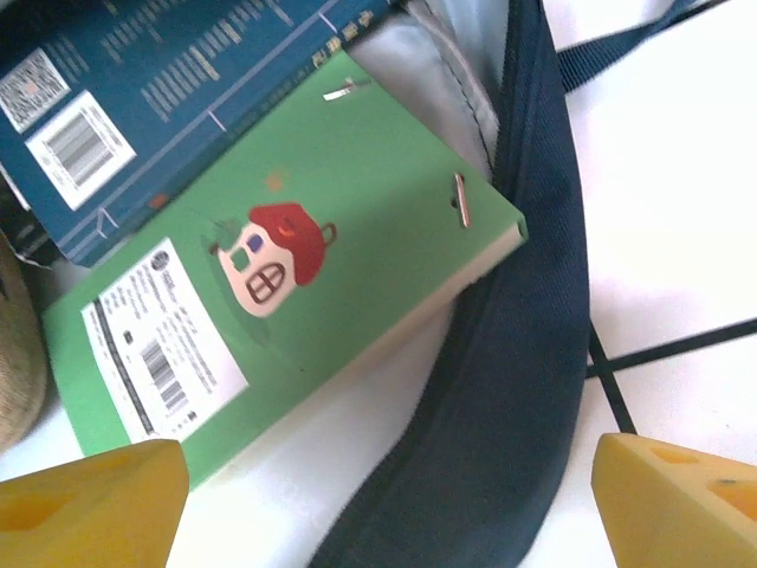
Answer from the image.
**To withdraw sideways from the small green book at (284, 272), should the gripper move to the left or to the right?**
right

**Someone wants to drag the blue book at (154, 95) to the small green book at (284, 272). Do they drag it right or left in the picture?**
right

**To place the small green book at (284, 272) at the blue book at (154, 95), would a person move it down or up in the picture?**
up

